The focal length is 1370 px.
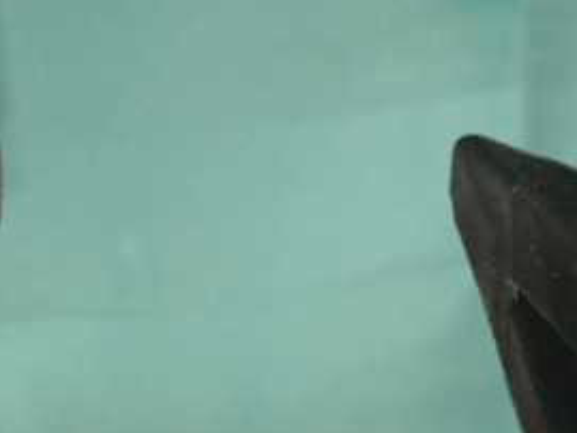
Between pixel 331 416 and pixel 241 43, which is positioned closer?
pixel 241 43

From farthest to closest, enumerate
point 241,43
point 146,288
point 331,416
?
point 331,416 > point 146,288 > point 241,43

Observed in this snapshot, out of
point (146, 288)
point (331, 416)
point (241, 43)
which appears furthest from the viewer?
point (331, 416)

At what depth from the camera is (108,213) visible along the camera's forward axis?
0.461 m

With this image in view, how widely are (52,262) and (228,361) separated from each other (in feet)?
0.248

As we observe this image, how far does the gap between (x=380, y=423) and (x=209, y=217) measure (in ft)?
0.367

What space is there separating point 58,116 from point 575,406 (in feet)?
1.066

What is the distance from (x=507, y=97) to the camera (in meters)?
0.462

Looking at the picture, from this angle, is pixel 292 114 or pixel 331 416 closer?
pixel 292 114

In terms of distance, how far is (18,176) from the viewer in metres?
0.450

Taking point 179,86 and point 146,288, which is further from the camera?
point 146,288

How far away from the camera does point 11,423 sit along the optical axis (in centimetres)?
49.8

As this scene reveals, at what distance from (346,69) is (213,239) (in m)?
0.076

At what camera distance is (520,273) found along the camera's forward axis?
0.143 metres

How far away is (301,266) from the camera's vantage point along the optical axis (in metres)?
0.483

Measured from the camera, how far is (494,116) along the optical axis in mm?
465

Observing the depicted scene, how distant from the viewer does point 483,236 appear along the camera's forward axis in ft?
0.507

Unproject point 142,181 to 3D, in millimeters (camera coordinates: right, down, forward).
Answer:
(-49, -12, 457)

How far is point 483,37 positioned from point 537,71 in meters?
0.024

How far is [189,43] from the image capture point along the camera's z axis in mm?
436

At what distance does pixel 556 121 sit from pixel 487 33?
42 millimetres

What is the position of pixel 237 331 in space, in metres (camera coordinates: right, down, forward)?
(-0.018, 0.041, 0.492)

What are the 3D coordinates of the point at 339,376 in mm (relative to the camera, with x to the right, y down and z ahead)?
(19, 58, 508)
